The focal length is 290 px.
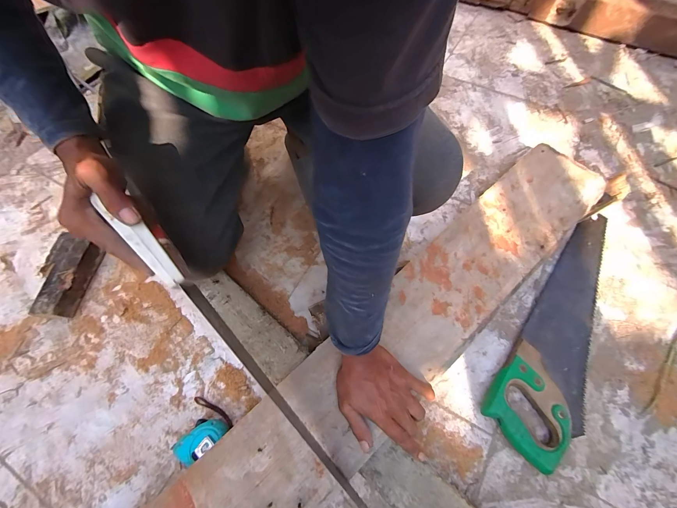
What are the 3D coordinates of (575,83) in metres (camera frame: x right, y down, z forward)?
(0.661, -0.476, 0.822)

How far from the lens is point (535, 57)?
35.36 inches

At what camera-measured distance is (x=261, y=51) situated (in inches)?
8.17

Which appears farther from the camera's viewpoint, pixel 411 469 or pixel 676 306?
pixel 676 306

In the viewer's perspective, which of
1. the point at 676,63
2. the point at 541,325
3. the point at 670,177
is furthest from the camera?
the point at 676,63

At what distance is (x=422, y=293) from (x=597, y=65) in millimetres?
940

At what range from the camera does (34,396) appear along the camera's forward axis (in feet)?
1.622

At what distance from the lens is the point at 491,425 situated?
460 millimetres

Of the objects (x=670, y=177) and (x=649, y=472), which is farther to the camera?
(x=670, y=177)

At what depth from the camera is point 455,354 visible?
0.438 metres

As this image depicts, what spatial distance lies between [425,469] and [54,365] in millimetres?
628

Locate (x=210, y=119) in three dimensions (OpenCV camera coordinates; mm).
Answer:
(-201, -210, 460)

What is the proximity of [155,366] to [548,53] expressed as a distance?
1321 mm

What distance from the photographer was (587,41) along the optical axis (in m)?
0.923

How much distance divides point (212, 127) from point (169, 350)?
38.6cm

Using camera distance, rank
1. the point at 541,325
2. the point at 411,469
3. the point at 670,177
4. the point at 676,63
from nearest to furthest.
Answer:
the point at 411,469 < the point at 541,325 < the point at 670,177 < the point at 676,63

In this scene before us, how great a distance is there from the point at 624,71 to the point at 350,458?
4.082ft

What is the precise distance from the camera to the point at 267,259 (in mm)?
595

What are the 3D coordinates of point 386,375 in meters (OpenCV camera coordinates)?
(0.066, 0.166, 0.405)

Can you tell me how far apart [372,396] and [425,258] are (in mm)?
241

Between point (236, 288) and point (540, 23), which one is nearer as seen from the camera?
point (236, 288)

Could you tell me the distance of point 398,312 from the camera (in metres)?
0.475

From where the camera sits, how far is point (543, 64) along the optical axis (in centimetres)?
87.7
